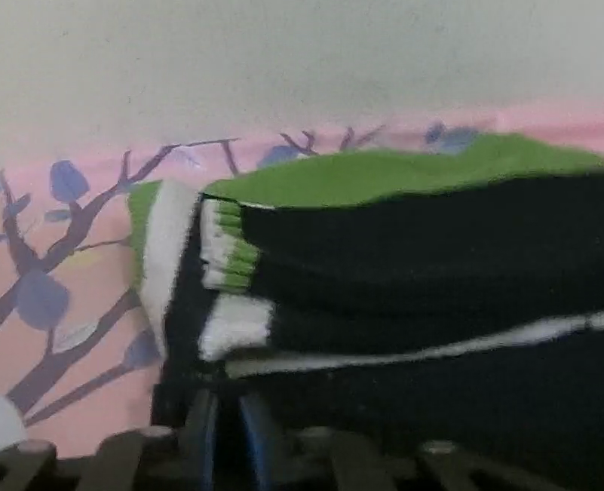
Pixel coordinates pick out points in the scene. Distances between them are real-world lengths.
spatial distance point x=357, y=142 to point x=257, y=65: 3.7 in
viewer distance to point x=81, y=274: 11.5 in
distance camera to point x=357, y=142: 16.5 in
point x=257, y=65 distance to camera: 15.4 in
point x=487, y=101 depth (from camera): 16.7 in
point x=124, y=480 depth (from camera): 3.1 in
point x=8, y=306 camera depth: 10.5 in
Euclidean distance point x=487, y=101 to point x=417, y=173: 4.5 in
